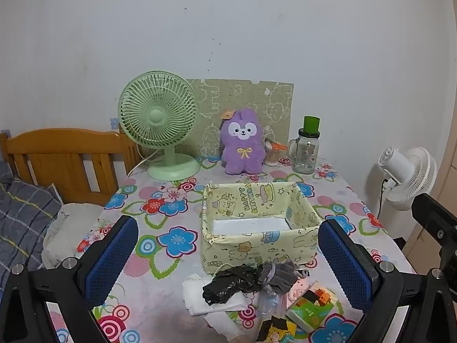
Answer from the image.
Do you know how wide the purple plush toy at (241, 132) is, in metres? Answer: 0.129
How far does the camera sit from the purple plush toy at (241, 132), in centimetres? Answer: 68.8
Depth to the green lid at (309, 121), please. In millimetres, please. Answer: 637
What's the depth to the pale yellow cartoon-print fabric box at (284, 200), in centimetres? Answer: 46.0
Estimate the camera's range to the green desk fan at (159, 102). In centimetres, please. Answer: 51.1
